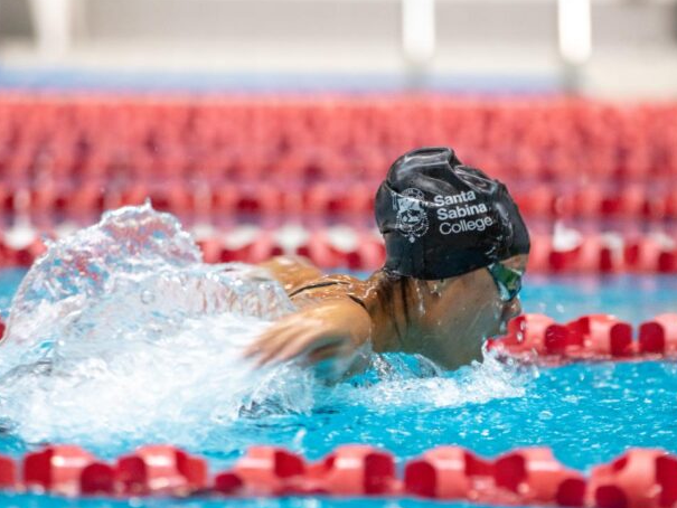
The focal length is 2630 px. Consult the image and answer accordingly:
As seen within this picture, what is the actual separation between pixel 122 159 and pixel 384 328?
9.31 m

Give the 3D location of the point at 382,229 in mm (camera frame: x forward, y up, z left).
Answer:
(6259, 57, -104)

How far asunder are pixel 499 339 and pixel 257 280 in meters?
1.76

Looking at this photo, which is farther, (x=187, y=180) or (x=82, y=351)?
(x=187, y=180)

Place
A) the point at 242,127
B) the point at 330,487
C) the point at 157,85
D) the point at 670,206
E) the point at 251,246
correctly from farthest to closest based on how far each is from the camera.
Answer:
the point at 157,85
the point at 242,127
the point at 670,206
the point at 251,246
the point at 330,487

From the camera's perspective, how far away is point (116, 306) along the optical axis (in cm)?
638

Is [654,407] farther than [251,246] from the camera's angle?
No

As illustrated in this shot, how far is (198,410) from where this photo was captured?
5.98 m

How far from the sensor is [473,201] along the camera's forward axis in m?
6.14

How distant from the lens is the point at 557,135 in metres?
16.5

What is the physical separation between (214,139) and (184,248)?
9.01m

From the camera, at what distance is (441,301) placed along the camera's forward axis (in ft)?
20.3

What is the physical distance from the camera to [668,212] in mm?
13163

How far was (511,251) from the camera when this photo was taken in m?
6.18

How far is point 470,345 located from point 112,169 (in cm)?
900

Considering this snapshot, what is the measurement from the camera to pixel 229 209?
13.3m

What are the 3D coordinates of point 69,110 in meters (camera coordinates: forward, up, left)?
(17.27, 0.94, 1.76)

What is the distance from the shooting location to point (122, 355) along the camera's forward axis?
6.18 m

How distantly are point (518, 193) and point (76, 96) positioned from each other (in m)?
6.10

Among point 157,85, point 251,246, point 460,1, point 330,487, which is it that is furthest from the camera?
point 460,1

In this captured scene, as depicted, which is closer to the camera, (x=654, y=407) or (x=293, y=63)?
(x=654, y=407)

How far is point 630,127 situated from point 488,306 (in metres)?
10.7

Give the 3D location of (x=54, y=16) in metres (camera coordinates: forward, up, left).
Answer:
(25.39, 2.29, 2.74)
